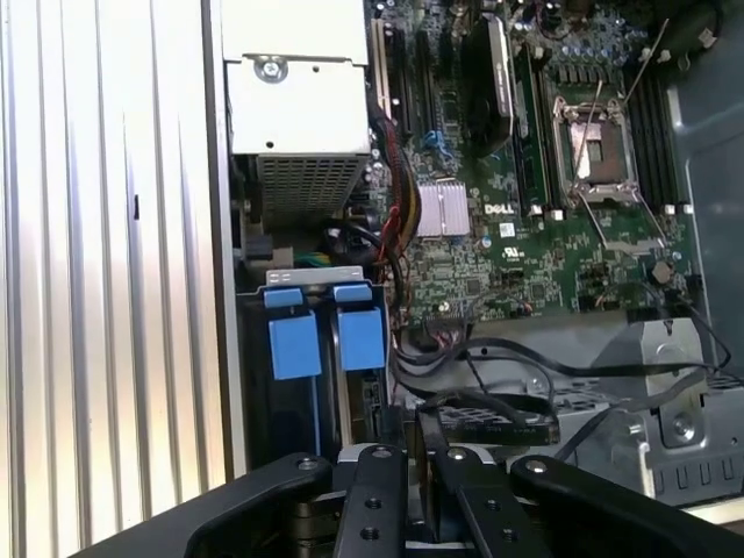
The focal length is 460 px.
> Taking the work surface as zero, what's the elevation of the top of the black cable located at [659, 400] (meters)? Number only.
0.148
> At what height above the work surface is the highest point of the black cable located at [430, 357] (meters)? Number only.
0.038
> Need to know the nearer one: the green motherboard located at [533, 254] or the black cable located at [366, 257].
black cable
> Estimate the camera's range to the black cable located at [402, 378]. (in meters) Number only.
0.358
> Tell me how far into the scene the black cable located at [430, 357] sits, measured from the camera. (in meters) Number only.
0.349
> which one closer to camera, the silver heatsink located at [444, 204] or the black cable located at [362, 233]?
black cable
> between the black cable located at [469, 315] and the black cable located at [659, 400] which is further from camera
black cable located at [469, 315]
